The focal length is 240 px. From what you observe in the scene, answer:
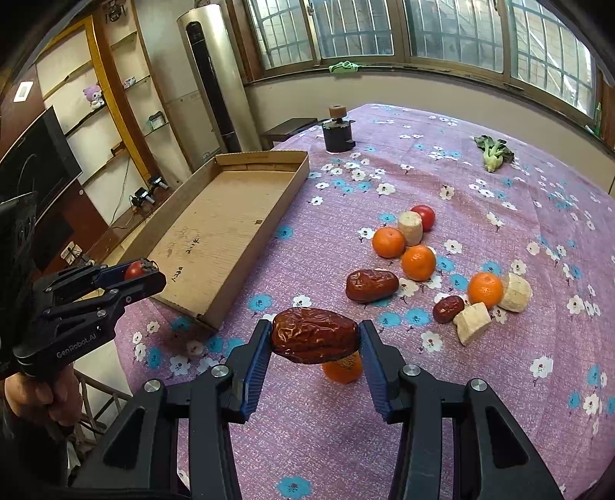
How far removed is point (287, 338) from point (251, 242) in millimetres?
162

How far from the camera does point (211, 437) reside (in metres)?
0.044

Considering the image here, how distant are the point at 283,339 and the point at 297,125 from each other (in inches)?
67.65

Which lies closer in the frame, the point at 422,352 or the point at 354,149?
the point at 422,352

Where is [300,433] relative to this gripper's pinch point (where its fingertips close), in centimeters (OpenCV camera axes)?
(-1.1, 9.2, 1.9)

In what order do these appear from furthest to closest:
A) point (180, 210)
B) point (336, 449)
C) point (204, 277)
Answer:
point (180, 210), point (204, 277), point (336, 449)

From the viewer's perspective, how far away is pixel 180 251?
0.981 ft

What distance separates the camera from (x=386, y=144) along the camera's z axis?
0.427 m

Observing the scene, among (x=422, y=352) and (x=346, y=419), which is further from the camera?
(x=422, y=352)

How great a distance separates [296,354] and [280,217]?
0.744 ft

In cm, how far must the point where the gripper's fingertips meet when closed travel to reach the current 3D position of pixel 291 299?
10.5

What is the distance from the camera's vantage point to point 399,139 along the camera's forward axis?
1.436 feet

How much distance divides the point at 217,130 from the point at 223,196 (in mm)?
1763

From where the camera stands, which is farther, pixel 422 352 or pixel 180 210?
pixel 180 210

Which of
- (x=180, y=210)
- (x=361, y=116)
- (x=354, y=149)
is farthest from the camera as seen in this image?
(x=361, y=116)

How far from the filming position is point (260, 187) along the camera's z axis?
1.211 ft

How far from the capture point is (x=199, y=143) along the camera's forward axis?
183.9 cm

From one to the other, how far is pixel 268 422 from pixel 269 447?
2.2 cm

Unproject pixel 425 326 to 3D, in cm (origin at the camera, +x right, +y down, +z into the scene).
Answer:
(9.8, 5.4, 18.6)

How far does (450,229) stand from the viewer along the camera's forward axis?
24.9cm

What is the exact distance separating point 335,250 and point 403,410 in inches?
8.37

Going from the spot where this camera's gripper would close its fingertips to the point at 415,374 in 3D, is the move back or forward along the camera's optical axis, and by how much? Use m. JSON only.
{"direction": "back", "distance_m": 0.059}

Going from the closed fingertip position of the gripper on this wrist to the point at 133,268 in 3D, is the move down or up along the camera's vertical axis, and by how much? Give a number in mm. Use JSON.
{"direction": "up", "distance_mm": 34}

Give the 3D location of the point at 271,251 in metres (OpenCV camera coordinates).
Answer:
(-0.050, -0.016, 0.280)

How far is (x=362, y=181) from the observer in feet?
1.131

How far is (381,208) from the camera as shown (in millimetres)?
298

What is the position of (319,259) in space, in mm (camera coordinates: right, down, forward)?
(7, -6, 259)
